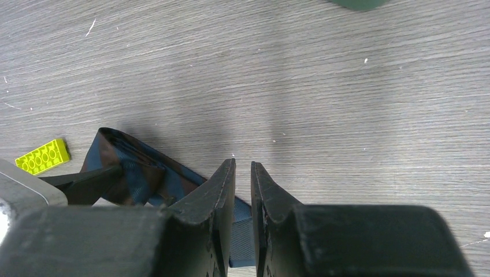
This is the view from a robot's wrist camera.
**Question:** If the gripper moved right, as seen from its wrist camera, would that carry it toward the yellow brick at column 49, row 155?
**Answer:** no

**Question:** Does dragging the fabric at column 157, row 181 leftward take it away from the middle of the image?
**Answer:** yes

